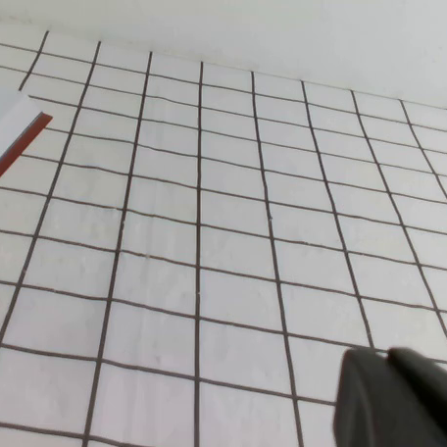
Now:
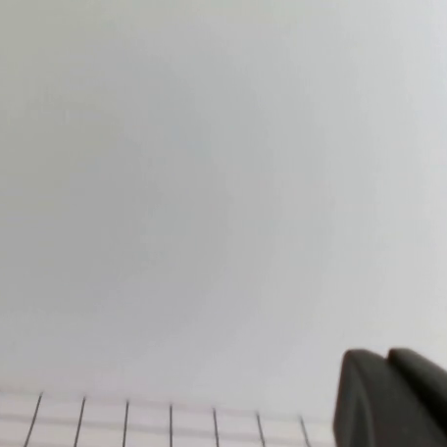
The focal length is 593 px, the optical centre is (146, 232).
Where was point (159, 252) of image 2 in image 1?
out of view
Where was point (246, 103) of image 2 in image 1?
out of view
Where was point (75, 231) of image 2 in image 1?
out of view
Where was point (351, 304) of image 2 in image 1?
out of view
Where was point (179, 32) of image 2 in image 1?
out of view
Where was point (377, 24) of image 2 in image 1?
out of view
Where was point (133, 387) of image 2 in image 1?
[160, 32]
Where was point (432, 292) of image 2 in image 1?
out of view
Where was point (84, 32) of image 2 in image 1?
out of view
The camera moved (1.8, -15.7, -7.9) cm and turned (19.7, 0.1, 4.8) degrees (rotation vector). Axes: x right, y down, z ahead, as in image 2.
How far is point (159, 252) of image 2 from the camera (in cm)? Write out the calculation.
Same point in image 1: out of view, so can't triangulate
Depth ≈ 58.4 cm
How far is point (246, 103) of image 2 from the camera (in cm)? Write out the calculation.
Same point in image 1: out of view, so can't triangulate
Depth ≈ 52.6 cm
